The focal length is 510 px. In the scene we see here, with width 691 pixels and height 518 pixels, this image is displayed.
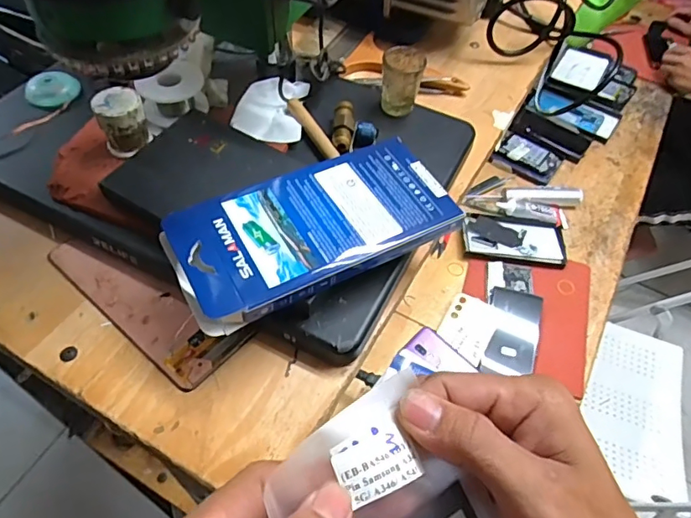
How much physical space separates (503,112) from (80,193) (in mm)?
380

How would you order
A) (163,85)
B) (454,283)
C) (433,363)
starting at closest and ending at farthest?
(163,85)
(433,363)
(454,283)

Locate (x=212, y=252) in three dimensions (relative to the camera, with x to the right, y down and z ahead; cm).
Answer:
(-8.0, -0.4, 30.8)

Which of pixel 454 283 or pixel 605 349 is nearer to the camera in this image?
pixel 454 283

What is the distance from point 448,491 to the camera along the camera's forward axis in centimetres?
21.4

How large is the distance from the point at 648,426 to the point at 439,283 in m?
0.554

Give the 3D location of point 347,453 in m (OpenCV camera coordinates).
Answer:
(0.001, 0.077, 0.202)

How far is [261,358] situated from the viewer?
0.337 m

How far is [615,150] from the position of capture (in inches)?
40.26

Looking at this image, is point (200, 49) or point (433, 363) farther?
point (433, 363)

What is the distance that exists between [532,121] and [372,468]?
1.003m

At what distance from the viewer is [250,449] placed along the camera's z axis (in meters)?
0.301

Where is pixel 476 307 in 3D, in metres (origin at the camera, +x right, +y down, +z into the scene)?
(0.203, 0.075, 0.794)

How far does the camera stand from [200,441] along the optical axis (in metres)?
0.303

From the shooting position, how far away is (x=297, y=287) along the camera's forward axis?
30.7 cm

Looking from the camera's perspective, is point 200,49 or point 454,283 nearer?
point 200,49

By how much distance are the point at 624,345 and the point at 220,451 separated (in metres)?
1.056

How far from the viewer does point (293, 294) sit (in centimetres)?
30.8

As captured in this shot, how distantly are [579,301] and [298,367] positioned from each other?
64.2 cm

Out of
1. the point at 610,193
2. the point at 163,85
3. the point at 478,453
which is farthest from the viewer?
the point at 610,193

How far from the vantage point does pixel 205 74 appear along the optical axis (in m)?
0.444

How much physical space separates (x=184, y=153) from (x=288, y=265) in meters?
0.136

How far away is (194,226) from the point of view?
31.6 cm
